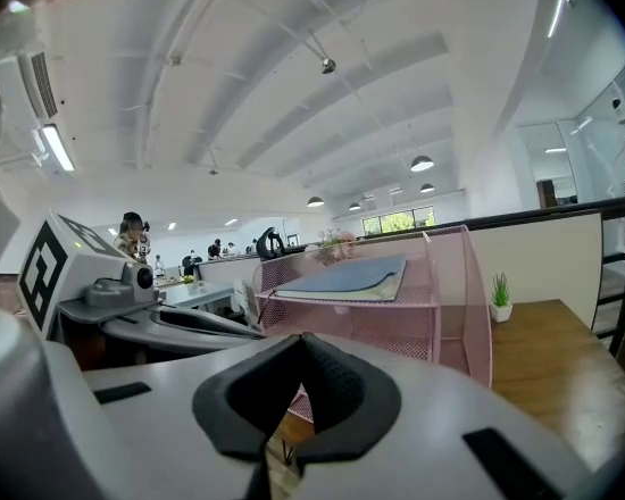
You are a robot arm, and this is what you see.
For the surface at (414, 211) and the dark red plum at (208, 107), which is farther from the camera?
No dark red plum in this image.
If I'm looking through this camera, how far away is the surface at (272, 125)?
~3.16 m.
